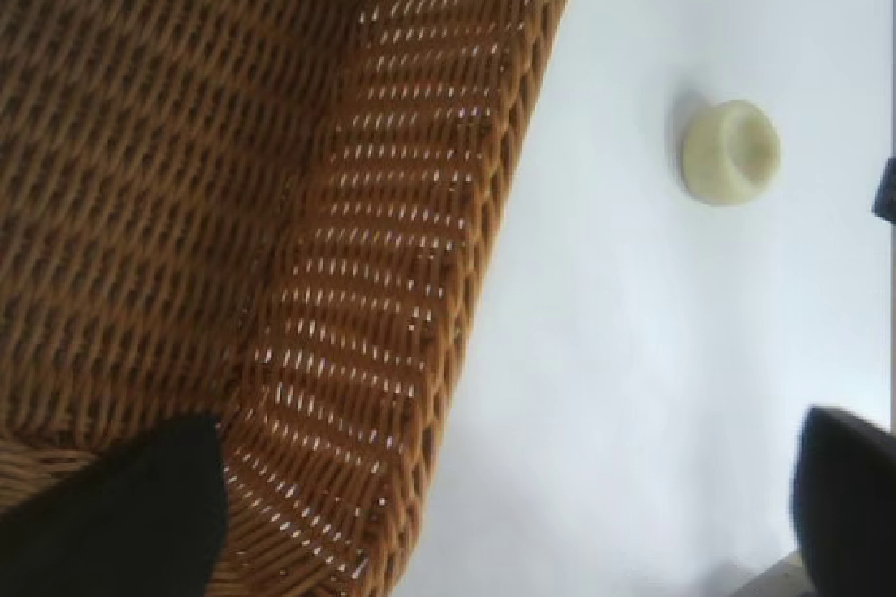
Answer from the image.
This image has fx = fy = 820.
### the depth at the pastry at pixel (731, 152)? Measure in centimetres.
46.2 centimetres

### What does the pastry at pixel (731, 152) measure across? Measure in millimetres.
58 millimetres

